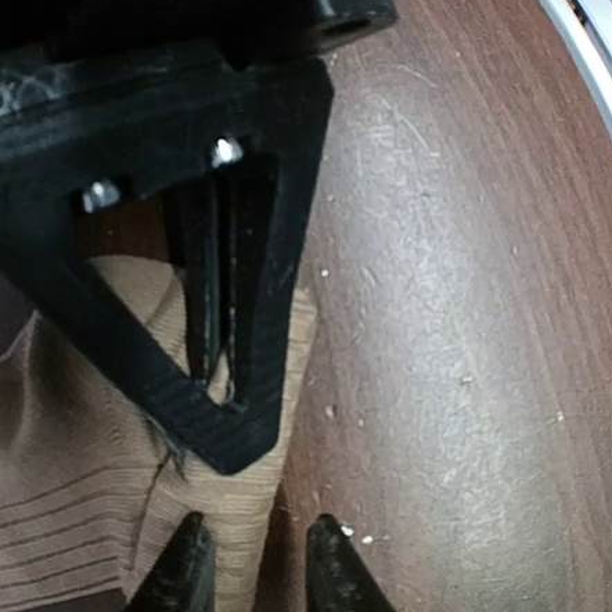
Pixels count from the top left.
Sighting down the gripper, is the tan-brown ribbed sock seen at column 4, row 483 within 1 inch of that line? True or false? False
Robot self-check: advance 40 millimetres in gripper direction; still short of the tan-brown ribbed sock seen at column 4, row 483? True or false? False
